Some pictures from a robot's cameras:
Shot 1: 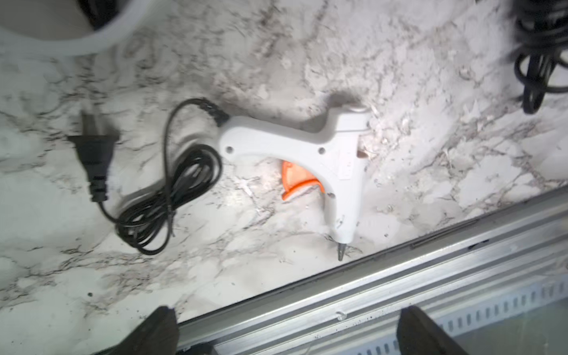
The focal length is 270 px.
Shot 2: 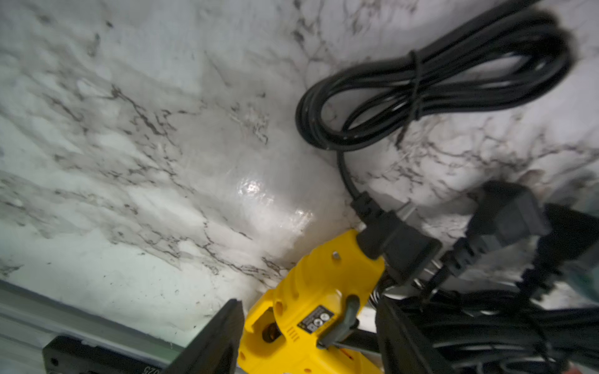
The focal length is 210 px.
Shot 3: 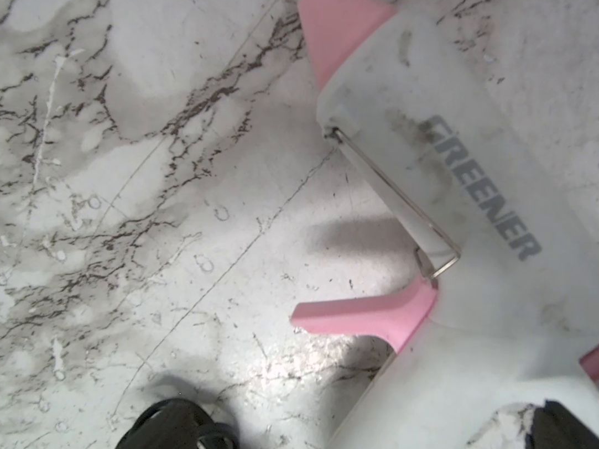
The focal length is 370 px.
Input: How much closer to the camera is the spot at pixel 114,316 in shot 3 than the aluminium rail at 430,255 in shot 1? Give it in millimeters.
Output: 78 millimeters
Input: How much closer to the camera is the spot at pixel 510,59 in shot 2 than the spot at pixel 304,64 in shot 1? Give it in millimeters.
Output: 101 millimeters
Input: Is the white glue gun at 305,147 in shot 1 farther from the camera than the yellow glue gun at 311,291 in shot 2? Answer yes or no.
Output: yes
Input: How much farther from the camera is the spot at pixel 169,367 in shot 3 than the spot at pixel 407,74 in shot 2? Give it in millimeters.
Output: 99 millimeters
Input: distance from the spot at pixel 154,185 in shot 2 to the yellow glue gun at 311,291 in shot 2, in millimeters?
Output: about 98 millimeters
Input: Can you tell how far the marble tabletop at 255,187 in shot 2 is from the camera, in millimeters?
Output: about 108 millimeters
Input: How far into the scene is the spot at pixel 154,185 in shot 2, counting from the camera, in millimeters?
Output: about 113 millimeters
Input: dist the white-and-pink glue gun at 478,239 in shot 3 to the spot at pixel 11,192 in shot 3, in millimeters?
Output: about 186 millimeters
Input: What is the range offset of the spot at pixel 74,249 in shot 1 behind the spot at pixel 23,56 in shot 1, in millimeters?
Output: about 58 millimeters
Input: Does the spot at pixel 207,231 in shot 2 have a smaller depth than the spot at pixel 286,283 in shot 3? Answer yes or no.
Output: yes
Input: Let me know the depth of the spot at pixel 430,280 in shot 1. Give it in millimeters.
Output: about 273 millimeters
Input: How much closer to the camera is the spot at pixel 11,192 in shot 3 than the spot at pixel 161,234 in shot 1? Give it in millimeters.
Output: 41 millimeters
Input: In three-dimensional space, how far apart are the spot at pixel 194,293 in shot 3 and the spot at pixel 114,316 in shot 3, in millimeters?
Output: about 40 millimeters
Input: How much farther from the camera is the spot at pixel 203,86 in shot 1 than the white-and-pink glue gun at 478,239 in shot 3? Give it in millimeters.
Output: 87 millimeters
